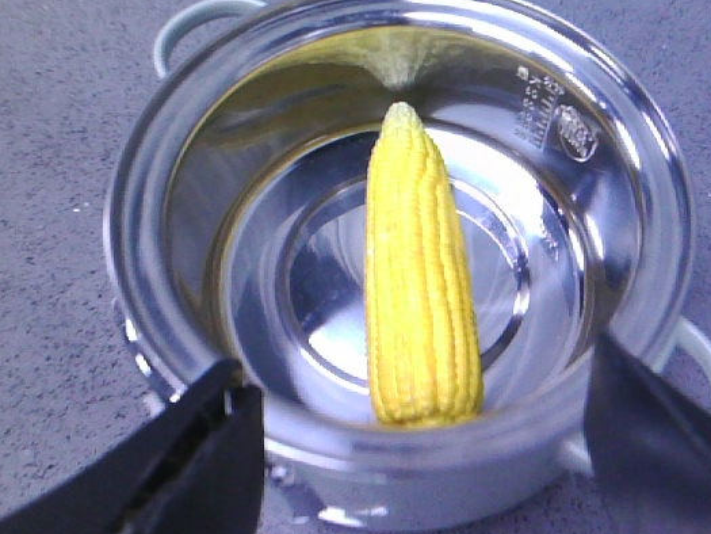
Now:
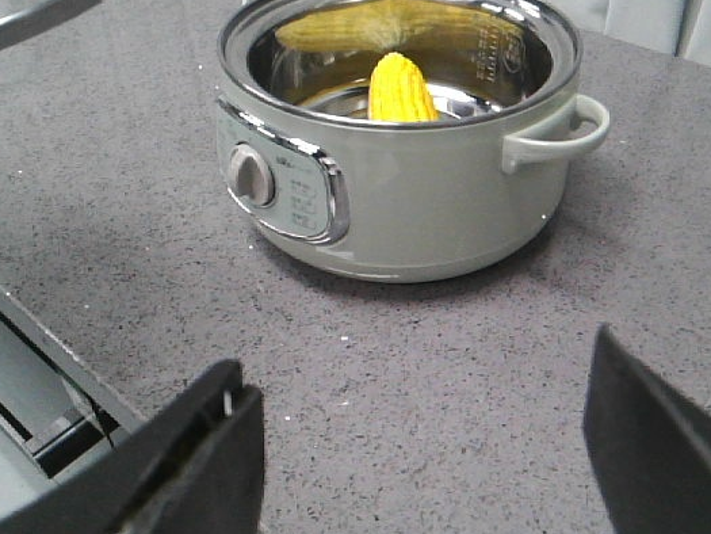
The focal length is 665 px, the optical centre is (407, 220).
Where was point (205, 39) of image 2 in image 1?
out of view
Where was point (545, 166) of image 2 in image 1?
hidden
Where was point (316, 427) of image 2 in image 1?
out of view
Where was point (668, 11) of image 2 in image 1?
out of view
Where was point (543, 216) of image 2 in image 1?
hidden
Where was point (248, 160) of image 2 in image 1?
hidden
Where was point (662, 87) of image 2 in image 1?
out of view
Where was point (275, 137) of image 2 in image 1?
hidden
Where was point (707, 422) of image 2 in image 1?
on the gripper
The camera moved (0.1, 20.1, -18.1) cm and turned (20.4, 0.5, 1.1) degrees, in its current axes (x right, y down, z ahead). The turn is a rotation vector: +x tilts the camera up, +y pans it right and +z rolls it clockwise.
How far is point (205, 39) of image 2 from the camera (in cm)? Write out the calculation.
Same point in image 1: out of view, so can't triangulate
Depth by eye: about 74.7 cm
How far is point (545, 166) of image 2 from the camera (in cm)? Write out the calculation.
Same point in image 1: hidden, so can't triangulate
Depth by eye: about 40.7 cm
